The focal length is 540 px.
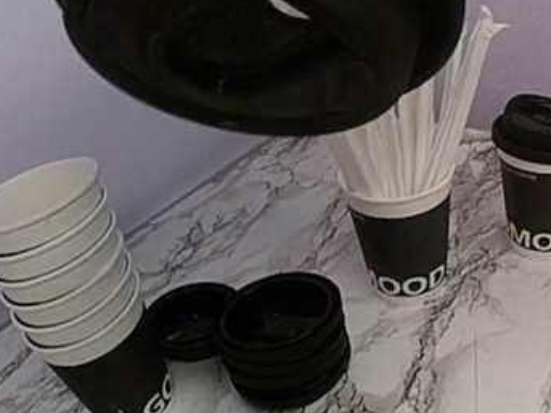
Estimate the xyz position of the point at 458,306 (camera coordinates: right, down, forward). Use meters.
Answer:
(0.146, 0.078, 0.410)

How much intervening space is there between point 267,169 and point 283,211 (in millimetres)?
111

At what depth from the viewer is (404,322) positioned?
40.9cm

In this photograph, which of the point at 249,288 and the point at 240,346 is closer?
the point at 240,346

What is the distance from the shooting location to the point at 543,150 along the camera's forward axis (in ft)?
1.223

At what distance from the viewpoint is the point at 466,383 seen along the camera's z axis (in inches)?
13.53

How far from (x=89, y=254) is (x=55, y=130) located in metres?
0.331

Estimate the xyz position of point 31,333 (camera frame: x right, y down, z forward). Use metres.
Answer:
(-0.149, 0.075, 0.301)

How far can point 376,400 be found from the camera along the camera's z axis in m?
0.352

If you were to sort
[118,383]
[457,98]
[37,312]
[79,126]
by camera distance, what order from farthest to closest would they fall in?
[79,126] > [457,98] > [118,383] > [37,312]

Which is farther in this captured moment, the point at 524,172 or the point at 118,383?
the point at 524,172

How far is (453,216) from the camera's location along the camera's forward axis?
51.5 centimetres

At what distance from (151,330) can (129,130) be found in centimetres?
34.7

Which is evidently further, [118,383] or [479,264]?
[479,264]

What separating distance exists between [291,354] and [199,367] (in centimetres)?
12.8

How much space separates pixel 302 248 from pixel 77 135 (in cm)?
29.0

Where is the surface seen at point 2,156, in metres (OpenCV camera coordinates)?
(-0.293, -0.057, 0.533)

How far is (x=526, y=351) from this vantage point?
35.3 centimetres

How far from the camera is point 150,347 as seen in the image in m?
0.351

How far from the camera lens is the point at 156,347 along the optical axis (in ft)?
1.189

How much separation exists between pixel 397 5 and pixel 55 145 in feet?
1.852

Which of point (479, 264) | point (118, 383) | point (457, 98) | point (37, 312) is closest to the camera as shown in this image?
point (37, 312)

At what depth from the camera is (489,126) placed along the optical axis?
0.735m
